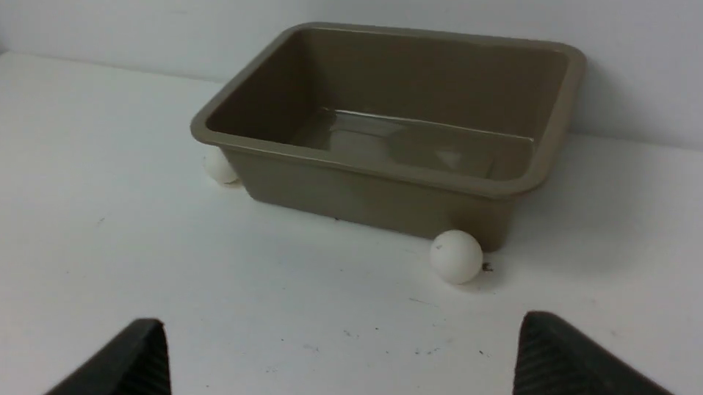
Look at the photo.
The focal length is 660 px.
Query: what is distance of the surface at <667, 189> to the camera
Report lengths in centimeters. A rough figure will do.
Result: about 60 cm
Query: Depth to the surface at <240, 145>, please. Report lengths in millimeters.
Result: about 545 mm
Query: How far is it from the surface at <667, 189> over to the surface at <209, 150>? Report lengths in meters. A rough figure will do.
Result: about 0.42 m
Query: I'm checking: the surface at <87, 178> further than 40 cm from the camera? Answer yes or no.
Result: yes
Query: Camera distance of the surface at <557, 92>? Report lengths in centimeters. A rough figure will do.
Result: about 60 cm
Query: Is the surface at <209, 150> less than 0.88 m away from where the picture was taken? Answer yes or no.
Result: yes
